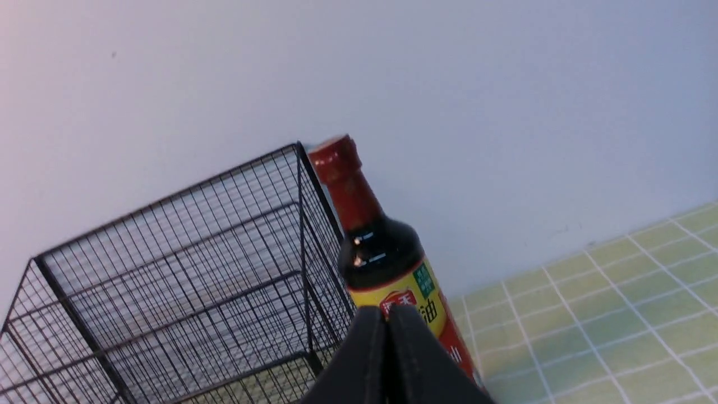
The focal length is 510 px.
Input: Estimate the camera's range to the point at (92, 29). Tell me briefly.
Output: The camera sees the point at (92, 29) at a depth of 52.1 cm.
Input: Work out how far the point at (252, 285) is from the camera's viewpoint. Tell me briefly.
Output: The camera sees the point at (252, 285) at a depth of 62.5 cm.
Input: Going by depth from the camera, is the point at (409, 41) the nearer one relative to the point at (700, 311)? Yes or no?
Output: No
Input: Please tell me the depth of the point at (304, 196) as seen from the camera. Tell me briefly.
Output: The estimated depth of the point at (304, 196) from the camera is 56.4 cm.
